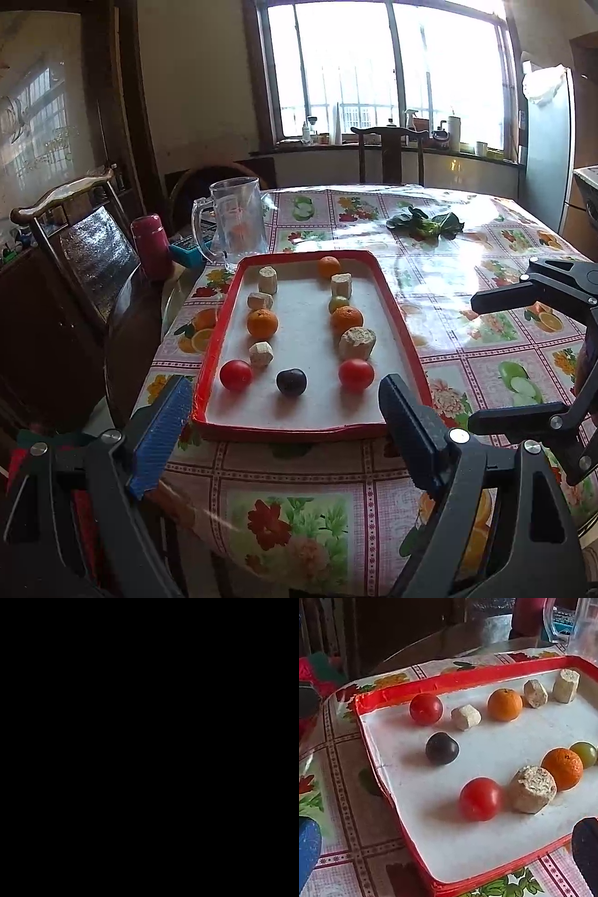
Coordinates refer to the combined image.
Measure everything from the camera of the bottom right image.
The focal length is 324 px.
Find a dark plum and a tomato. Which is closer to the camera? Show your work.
Dark plum: pixel (441, 748), depth ≈ 26.5 cm
Tomato: pixel (480, 798), depth ≈ 22.0 cm
Comparison: 22.0 < 26.5
Closer to the camera: tomato
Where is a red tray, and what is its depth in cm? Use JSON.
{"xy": [462, 676], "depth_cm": 34.5}
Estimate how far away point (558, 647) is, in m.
0.493
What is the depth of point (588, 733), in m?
0.322
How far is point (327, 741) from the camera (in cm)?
29.7
